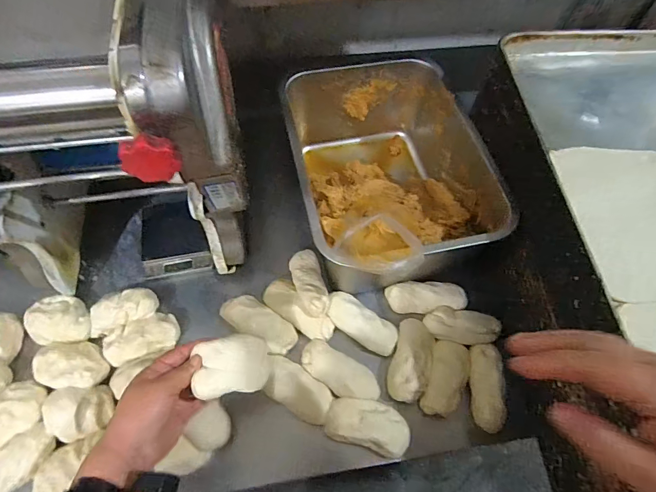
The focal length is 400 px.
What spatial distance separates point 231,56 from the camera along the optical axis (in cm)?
82.7

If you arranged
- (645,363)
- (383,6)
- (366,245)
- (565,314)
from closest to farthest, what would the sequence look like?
(645,363), (565,314), (366,245), (383,6)

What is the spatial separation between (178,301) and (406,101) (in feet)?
1.60

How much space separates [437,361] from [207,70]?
17.25 inches

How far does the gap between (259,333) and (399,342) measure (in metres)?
0.19

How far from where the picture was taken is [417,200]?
23.05 inches

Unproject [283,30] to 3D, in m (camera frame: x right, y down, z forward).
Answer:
(-0.093, -0.453, 0.844)

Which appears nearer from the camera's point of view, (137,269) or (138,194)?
(138,194)

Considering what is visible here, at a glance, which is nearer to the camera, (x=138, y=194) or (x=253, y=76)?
(x=138, y=194)

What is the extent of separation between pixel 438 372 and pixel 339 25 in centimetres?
74.2

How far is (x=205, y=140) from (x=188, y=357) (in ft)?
0.76

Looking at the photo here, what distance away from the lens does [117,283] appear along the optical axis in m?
0.61

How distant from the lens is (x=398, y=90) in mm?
671

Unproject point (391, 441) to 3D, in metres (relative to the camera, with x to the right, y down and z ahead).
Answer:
(0.077, 0.237, 0.484)

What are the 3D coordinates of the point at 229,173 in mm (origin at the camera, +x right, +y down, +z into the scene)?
(-97, -72, 400)

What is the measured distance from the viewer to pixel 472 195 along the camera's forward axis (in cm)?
58.1

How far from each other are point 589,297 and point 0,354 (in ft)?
2.28

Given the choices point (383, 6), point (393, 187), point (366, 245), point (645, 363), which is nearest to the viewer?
point (645, 363)

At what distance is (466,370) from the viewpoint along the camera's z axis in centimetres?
52.6

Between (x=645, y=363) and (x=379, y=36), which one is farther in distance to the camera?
(x=379, y=36)

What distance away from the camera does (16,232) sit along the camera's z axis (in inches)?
18.22

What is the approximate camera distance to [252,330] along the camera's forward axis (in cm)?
54.1

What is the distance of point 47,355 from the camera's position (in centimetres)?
51.3
